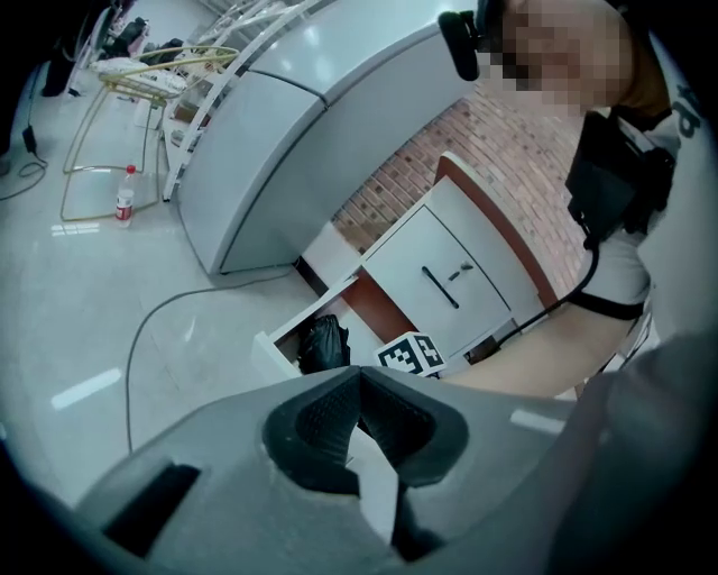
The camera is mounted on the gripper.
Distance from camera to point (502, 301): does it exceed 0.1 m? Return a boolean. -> true
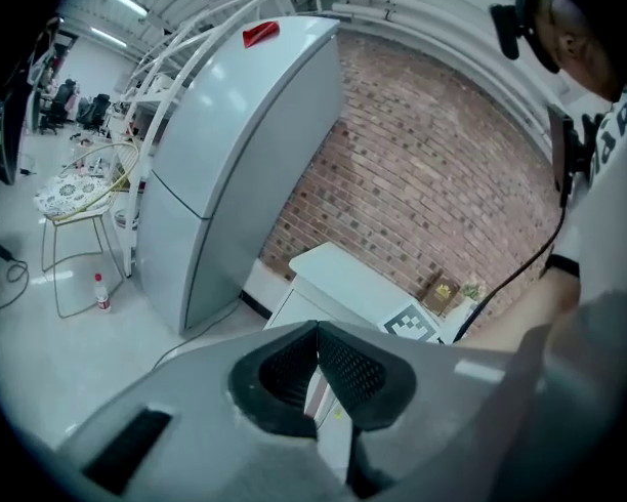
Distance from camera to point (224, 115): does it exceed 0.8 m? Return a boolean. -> false
